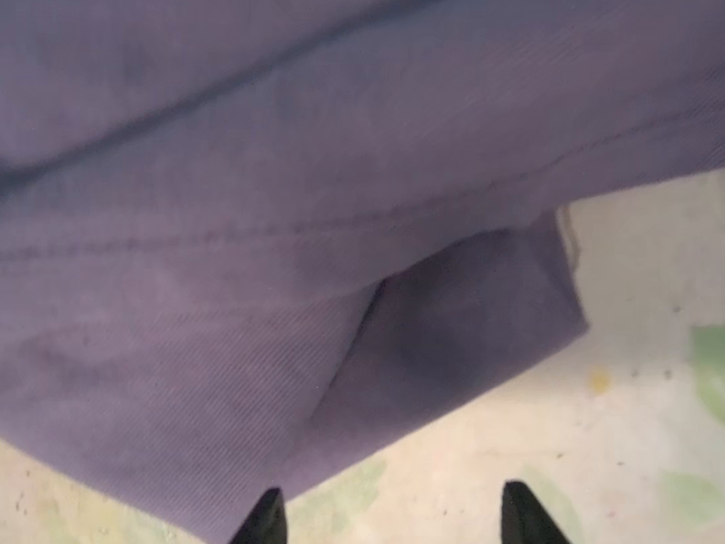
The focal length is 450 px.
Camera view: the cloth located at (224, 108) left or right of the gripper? Left
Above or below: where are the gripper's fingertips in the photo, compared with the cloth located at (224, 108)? Below
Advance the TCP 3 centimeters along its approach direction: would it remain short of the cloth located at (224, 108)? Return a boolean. True
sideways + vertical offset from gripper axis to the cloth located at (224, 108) Left 4.1 centimeters / up 6.4 centimeters
